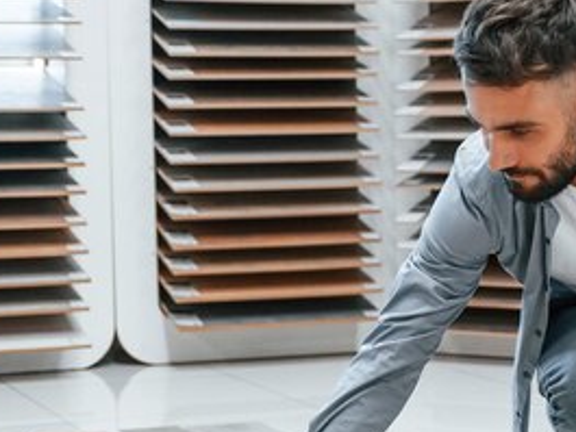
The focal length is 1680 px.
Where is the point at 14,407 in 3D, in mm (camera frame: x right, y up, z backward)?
(-602, -422, -3740)

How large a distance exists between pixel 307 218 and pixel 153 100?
497mm

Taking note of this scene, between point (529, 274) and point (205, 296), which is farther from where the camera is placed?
point (205, 296)

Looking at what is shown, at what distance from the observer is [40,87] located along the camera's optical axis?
413 centimetres

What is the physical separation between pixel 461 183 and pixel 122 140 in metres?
2.16

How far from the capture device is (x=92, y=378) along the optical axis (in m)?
4.11

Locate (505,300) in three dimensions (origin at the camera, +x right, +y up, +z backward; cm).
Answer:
(53, -21, -408)

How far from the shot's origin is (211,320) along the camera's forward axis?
426cm

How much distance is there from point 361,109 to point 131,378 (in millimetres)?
932

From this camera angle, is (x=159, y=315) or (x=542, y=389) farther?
(x=159, y=315)

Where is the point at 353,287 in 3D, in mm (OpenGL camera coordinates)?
(166, -183, -4296)

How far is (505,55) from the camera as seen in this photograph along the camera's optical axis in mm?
1906

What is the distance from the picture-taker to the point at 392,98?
14.3 feet

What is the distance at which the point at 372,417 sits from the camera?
2.09 meters

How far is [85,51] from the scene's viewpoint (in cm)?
416

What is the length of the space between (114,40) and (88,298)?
2.10 feet

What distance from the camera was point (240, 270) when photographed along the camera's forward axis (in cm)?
416

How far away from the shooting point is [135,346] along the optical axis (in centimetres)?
428

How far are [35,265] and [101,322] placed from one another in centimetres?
23

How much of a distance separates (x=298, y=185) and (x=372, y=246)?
0.31 metres
